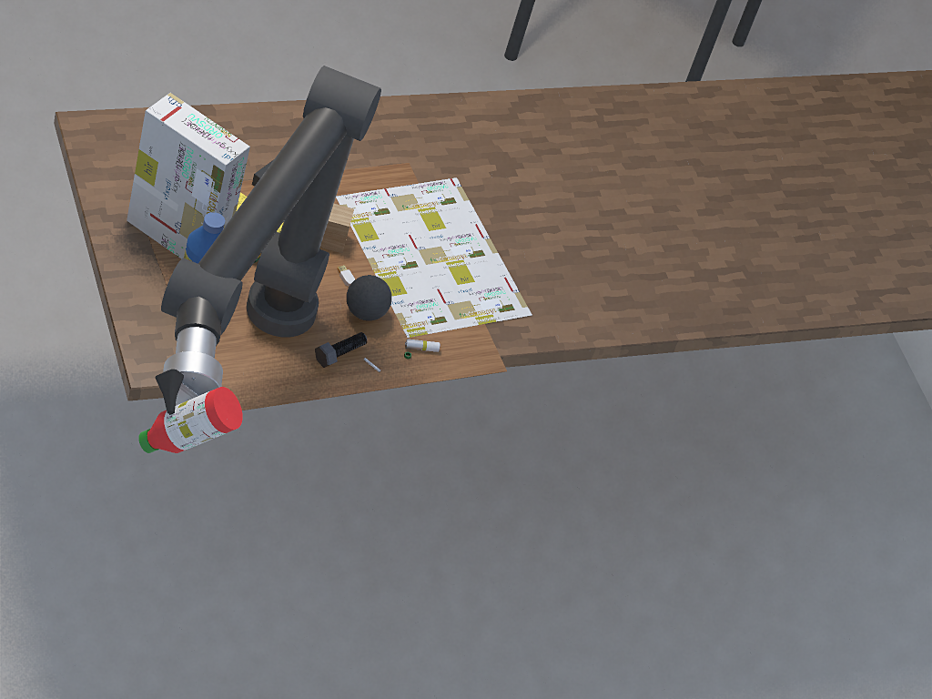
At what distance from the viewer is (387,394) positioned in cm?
455.7

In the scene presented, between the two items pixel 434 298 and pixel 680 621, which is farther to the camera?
pixel 680 621

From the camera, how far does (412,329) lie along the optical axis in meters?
3.735

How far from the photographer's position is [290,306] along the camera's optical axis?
3.648 metres

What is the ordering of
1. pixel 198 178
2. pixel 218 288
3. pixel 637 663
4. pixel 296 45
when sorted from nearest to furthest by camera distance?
pixel 218 288 < pixel 198 178 < pixel 637 663 < pixel 296 45

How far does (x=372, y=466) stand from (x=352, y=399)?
0.155 metres

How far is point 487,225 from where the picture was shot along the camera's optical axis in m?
3.918

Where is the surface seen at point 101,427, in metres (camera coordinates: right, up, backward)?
(-0.636, -0.136, -4.364)

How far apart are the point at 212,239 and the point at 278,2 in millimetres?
1722

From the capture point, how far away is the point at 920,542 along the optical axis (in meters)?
4.604

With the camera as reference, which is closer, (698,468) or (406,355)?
(406,355)

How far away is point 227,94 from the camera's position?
498.5 cm

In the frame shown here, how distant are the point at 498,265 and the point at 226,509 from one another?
0.758 m

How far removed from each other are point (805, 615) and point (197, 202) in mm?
1447

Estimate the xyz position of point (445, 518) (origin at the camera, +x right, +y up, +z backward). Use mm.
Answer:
(-36, -297, -4398)

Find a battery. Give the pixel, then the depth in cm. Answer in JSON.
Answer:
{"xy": [422, 345], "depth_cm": 370.2}

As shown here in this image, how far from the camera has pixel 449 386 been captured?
181.24 inches

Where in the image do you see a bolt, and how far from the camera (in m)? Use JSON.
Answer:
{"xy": [339, 349], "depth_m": 3.648}

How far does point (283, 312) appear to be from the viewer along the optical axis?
11.989ft
